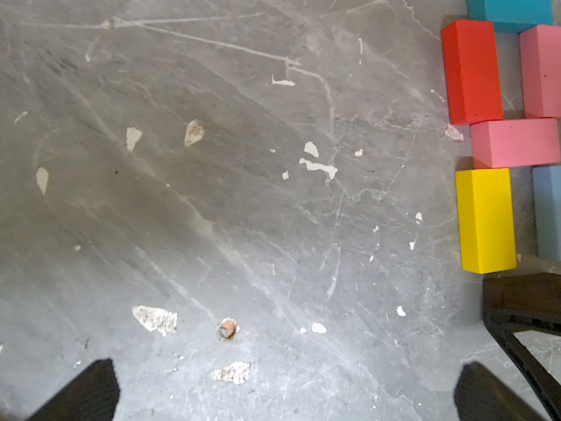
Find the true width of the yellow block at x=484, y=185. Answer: The width of the yellow block at x=484, y=185 is 3.4 centimeters.
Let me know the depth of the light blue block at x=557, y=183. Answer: The light blue block at x=557, y=183 lies at roughly 24.0 centimeters from the camera.
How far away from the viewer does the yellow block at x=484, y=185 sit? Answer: In this image, the depth of the yellow block at x=484, y=185 is roughly 22.1 centimeters.
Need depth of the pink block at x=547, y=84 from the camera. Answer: Measured from the camera, the pink block at x=547, y=84 is 24.2 centimeters away.
